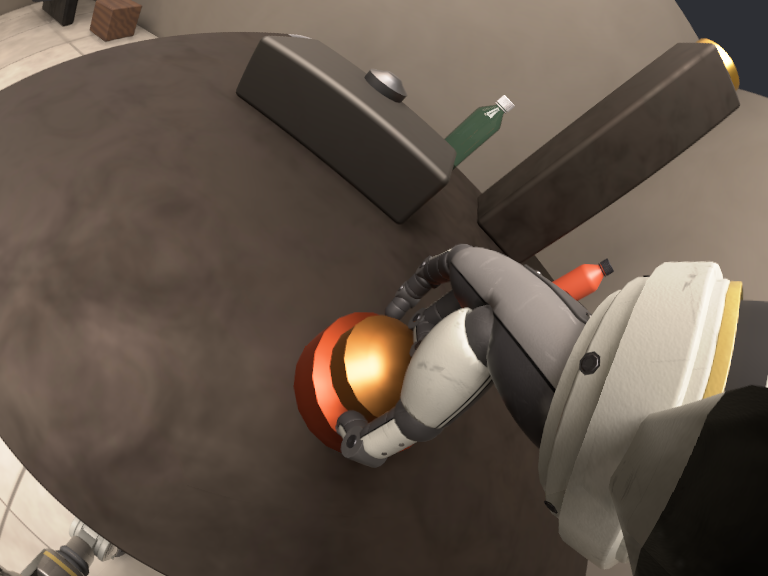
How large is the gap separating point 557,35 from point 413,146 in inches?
44.11

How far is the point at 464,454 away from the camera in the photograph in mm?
214

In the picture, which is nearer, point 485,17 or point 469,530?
point 469,530

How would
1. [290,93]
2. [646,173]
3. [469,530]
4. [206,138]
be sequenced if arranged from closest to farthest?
[469,530] → [206,138] → [290,93] → [646,173]

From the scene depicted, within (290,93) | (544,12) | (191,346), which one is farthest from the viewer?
(544,12)

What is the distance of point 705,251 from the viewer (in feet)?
1.337

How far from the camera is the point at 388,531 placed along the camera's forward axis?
0.142m

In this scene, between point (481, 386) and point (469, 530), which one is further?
point (469, 530)

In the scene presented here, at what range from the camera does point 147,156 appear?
154 mm

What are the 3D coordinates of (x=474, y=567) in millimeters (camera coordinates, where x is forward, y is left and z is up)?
(156, -76, -235)

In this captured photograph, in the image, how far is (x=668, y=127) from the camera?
0.237 metres

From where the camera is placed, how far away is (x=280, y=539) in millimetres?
106

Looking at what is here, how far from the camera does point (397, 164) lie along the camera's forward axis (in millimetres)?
260

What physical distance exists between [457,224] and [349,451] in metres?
0.376

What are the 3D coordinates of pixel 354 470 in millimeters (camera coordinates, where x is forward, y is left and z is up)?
(155, 18, -112)

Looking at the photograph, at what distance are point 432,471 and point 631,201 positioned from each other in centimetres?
109.9

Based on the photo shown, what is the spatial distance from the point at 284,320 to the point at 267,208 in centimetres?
9.3

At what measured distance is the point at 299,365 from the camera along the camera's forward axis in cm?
16.3

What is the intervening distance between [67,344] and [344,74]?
323mm

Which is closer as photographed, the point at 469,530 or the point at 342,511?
the point at 342,511

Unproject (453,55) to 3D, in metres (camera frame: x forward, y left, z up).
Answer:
(0.862, -0.271, 0.908)

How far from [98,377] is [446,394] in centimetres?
15.9

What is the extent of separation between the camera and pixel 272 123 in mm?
263
